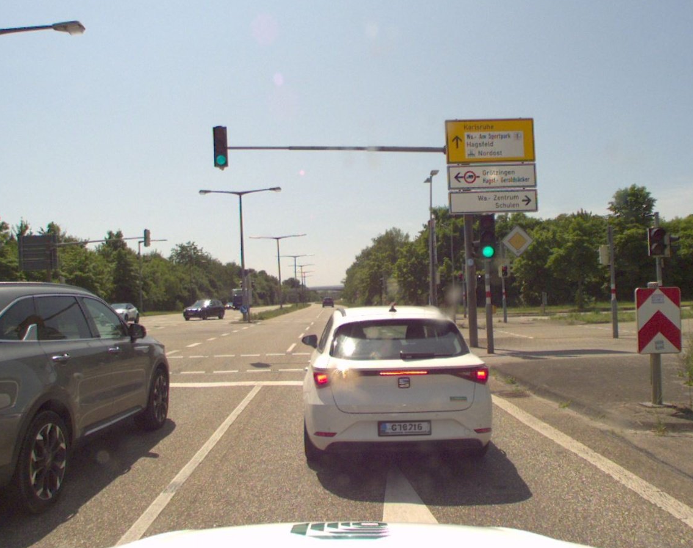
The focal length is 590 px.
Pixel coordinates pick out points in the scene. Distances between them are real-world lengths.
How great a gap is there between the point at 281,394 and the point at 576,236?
41.2 meters

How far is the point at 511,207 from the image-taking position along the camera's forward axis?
17270 mm

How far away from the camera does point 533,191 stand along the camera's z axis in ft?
56.8

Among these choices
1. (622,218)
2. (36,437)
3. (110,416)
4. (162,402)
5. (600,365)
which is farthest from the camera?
(622,218)

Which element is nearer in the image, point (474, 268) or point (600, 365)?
point (600, 365)

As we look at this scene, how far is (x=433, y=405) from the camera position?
4800mm

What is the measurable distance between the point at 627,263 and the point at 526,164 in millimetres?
42505

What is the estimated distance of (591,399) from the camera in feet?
25.4

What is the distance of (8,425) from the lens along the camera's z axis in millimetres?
3837

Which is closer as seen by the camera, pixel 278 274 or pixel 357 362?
pixel 357 362

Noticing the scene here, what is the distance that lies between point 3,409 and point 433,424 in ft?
10.3

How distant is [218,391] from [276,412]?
2.18 meters

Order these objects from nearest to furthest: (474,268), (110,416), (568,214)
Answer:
(110,416)
(474,268)
(568,214)

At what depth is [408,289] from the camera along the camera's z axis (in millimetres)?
63665

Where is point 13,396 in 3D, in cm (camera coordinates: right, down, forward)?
(-221, 80, 382)

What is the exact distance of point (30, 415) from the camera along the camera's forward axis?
13.4 feet

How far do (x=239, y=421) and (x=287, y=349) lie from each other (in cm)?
1066

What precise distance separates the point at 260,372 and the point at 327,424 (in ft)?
25.3

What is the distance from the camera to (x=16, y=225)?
6857cm

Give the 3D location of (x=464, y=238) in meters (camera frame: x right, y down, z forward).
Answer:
(12.30, -3.56, 62.68)

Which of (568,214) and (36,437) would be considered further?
(568,214)

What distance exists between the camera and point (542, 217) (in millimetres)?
67409

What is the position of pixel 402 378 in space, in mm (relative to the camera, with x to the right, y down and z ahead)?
(443, 834, 4750)
